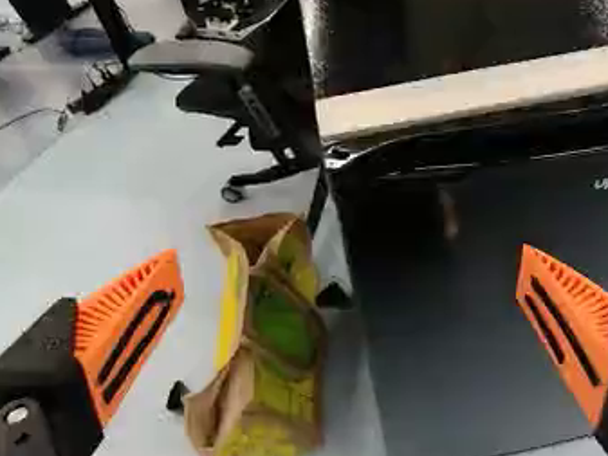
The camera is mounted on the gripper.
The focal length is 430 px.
Q1. i need the depth for the fridge @ (x=473, y=312)
Give it in cm. Digits only.
A1. 43.0

Q2. Distance of the surface at (x=439, y=145) relative to the fridge @ (x=473, y=312) in cm? Digits only.
A2. 21.8

Q3. The surface at (x=439, y=145) — depth in cm? Digits only.
A3. 28.2

